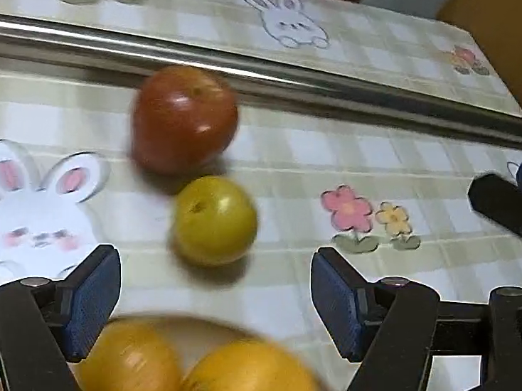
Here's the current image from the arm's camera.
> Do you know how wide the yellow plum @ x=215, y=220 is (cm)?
4.7 cm
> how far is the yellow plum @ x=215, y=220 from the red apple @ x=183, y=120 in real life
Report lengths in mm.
59 mm
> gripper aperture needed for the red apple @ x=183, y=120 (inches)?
2.4 in
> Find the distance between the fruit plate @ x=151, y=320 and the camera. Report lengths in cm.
23.1 cm
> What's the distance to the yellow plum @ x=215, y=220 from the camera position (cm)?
27.2 cm
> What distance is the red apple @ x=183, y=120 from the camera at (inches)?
11.5 in
